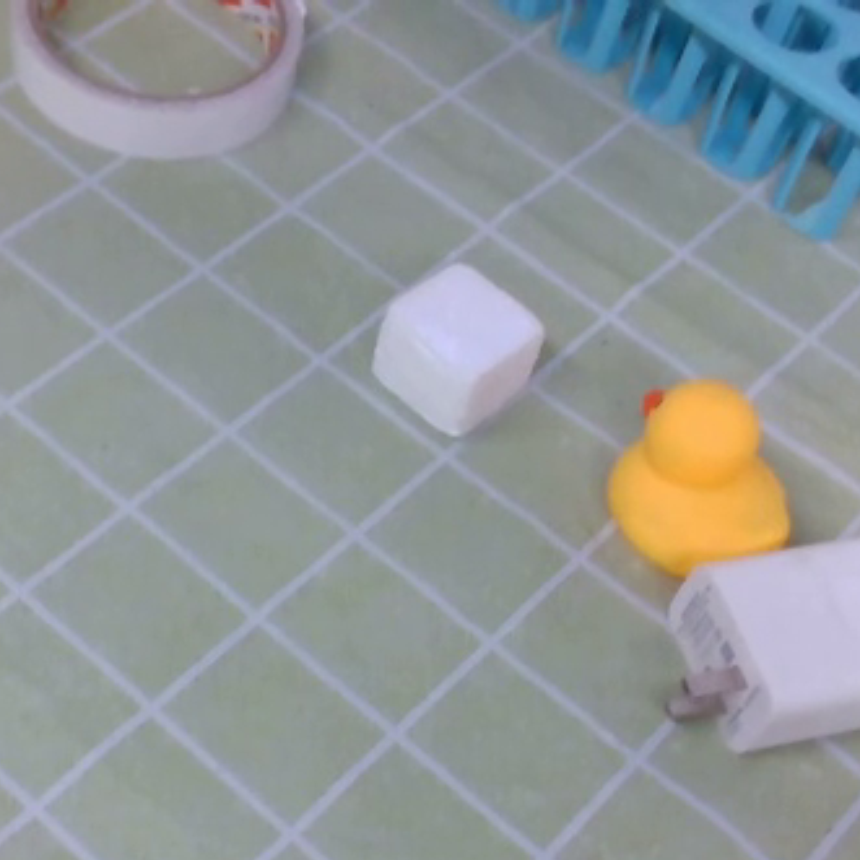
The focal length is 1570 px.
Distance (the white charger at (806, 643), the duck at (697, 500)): 2 inches
